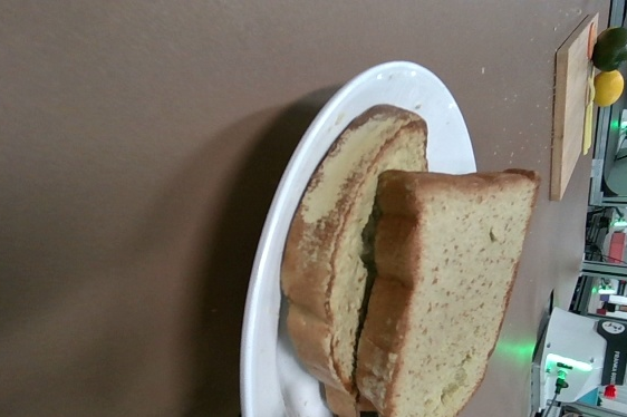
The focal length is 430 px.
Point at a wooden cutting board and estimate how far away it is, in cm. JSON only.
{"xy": [572, 60], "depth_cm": 64.3}
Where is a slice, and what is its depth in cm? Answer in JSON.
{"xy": [451, 231], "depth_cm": 16.9}
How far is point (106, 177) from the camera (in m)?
0.113
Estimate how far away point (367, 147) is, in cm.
14.6
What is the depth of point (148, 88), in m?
0.120
